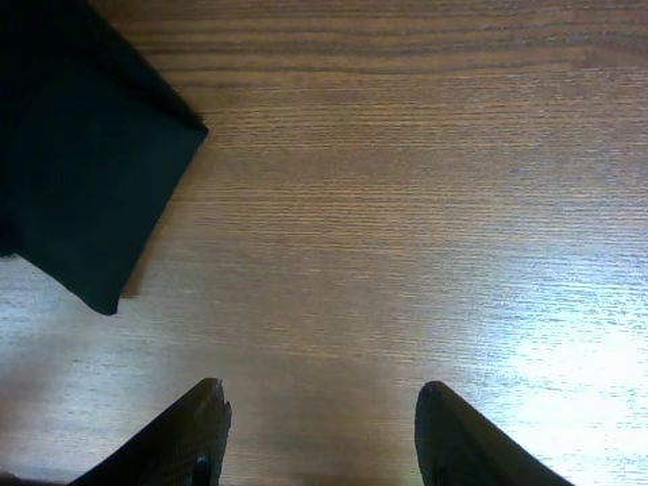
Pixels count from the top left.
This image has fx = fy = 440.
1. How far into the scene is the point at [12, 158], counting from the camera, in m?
0.288 m
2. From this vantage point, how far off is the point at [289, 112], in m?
0.258 m
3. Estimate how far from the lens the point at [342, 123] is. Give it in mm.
255 mm
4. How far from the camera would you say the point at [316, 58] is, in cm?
24.7 cm
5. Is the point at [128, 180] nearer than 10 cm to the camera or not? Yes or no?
No
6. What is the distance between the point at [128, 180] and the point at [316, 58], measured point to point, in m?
0.141 m
